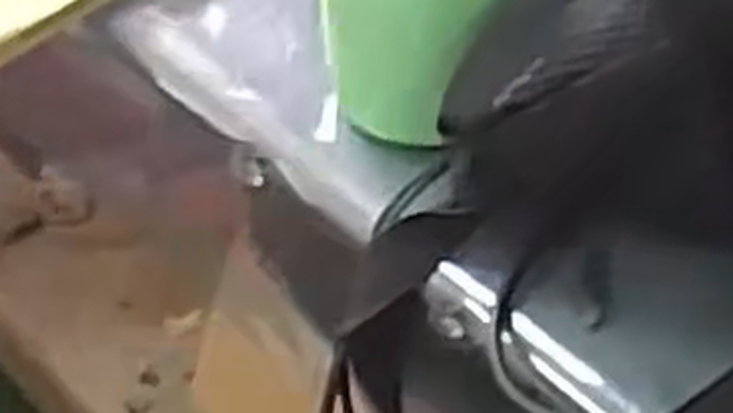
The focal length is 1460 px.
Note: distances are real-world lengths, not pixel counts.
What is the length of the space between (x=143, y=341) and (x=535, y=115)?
1.036 meters

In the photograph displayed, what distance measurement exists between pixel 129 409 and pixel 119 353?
0.060 m

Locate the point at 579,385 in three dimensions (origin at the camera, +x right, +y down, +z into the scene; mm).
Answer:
(75, 63, 508)

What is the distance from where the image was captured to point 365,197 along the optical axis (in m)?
0.575

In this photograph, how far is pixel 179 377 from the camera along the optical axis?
1.453m

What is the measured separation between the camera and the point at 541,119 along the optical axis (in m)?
0.483

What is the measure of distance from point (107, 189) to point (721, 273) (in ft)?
3.641

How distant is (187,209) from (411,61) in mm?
940

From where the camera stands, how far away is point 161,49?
2.131 ft

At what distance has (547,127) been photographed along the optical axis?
48.3 cm

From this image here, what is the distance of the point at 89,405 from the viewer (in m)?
1.466

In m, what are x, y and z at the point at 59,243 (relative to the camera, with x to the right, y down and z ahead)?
(-0.322, 0.039, 1.562)

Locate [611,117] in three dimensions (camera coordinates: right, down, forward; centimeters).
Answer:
(8.0, -2.9, 47.4)

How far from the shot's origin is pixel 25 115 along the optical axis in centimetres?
155.5

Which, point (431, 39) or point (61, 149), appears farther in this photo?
point (61, 149)

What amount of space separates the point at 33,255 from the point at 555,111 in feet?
3.850

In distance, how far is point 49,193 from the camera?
157.0 centimetres

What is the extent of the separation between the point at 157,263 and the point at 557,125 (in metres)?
1.037

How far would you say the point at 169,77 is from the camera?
0.639 meters
